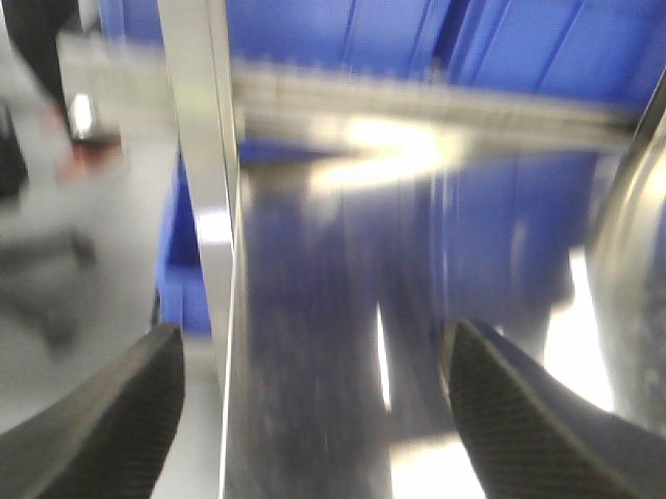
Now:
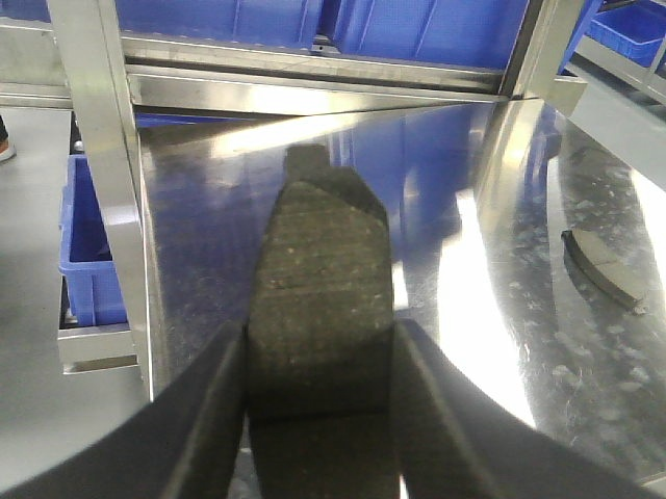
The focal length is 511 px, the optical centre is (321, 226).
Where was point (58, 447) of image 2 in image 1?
hidden
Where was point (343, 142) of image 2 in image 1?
[447, 184]
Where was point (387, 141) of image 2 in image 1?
[500, 185]
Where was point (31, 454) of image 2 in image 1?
hidden
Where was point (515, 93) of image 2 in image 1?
[656, 137]
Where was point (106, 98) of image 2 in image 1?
[210, 121]
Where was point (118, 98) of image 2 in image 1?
[222, 121]
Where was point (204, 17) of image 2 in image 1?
[314, 41]
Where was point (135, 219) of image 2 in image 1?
[228, 244]
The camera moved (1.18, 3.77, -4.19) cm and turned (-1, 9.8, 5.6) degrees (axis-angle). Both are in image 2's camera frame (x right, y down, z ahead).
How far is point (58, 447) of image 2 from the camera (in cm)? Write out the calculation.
Same point in image 1: hidden, so can't triangulate
Depth: about 120.7 cm
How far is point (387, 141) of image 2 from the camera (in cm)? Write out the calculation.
Same point in image 1: (500, 185)
Lens distortion: small
Without the rotation = (500, 185) rotated by (1, -9.8, -5.6) degrees = (402, 166)
Disparity in y = 166 - 141 = 25 px
Pixels from centre = 166 - 226 = -60 px
Depth = (focal length * move down - pixels from centre * move ahead) / disparity = (511 * 3.77 - (-60) * (-4.19)) / 25 = (1926.47 - 251.4) / 25 = 1675.07 / 25 = 67.0 cm
